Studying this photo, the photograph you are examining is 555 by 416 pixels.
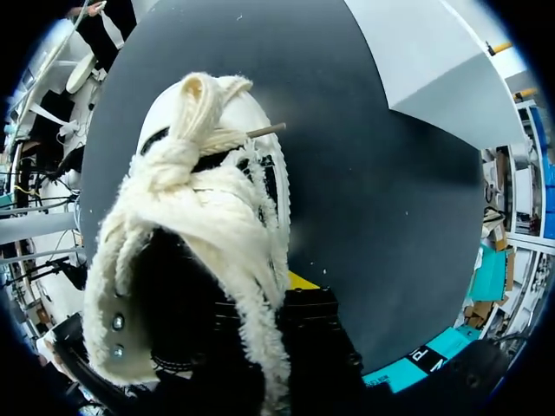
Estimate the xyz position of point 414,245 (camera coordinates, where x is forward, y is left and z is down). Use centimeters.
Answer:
(16.5, -15.7, 4.6)

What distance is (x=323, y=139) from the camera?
15.0 centimetres

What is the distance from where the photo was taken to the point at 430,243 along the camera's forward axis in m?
0.17

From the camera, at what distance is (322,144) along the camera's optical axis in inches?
5.92

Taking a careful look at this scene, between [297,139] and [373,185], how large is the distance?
84 millimetres

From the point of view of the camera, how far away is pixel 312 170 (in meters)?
0.15

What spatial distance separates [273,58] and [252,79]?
0.121 ft

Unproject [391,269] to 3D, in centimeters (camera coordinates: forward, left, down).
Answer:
(16.3, -12.3, 6.9)

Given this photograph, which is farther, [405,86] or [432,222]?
[432,222]

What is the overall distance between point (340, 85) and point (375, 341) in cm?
31.4

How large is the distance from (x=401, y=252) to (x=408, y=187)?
2.83 inches

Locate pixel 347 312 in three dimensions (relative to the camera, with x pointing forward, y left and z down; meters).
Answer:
(0.161, -0.073, 0.113)

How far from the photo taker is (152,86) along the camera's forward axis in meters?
0.13

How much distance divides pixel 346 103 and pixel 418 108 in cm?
9.0

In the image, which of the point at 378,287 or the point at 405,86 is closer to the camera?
the point at 405,86

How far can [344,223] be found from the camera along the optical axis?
0.510 ft

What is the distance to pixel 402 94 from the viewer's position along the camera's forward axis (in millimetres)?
129

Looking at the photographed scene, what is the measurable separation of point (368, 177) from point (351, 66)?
0.433 feet

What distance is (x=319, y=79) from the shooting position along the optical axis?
0.15 m

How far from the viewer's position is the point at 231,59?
13.8 centimetres
